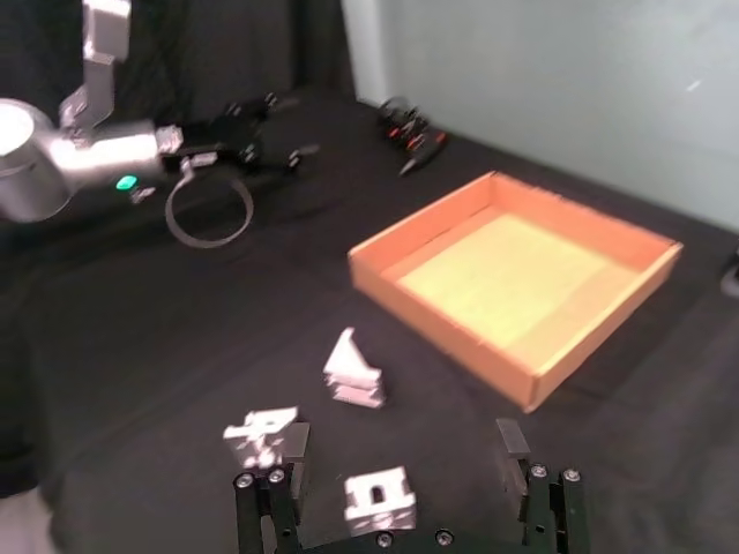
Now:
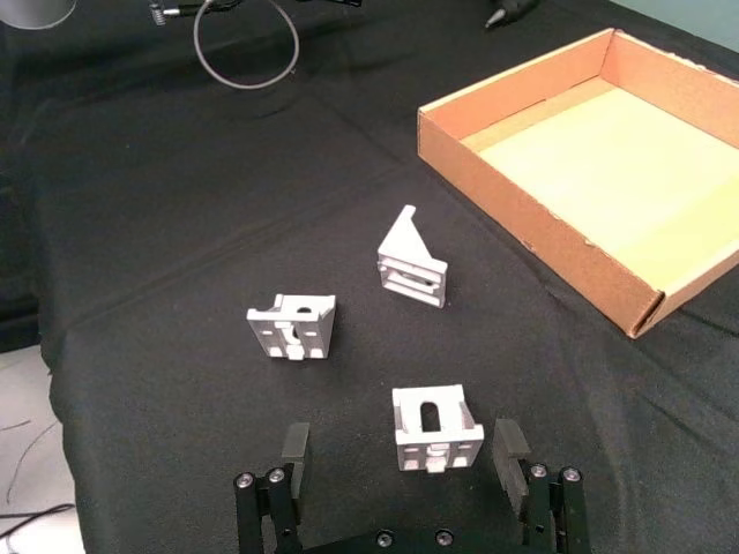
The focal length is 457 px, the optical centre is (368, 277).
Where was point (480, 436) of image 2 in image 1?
[414, 501]
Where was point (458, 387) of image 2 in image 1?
[400, 469]
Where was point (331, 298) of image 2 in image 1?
[293, 410]
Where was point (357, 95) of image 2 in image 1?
[302, 239]
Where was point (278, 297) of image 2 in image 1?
[250, 414]
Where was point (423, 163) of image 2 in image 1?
[358, 291]
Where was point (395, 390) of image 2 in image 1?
[349, 479]
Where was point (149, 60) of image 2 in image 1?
[126, 225]
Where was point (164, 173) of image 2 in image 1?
[145, 321]
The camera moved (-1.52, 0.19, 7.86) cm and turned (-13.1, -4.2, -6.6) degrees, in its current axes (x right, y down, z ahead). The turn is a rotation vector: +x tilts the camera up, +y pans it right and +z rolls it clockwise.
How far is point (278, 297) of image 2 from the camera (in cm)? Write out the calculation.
Match in image 1: (250, 414)
Lens distortion: small
Without the rotation = (250, 414) rotated by (13.1, 4.2, 6.6) degrees = (281, 293)
Disparity in y = 293 − 297 = -4 px, too small to triangulate
Depth ≈ 26.8 cm
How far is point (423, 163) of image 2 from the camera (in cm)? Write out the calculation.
Match in image 1: (358, 291)
Lens distortion: small
Without the rotation = (358, 291) rotated by (13.1, 4.2, 6.6) degrees = (396, 186)
Disparity in x = 396 − 423 = -27 px
Pixels from centre = 396 − 368 = 28 px
Depth = (focal length × move right − pixels from centre × move ahead) ÷ disparity = (457 × (-1.52) − 28 × 7.86) ÷ (-27) = (-694.64 − 220.08) ÷ (-27) = -914.72 ÷ (-27) = 33.9 cm
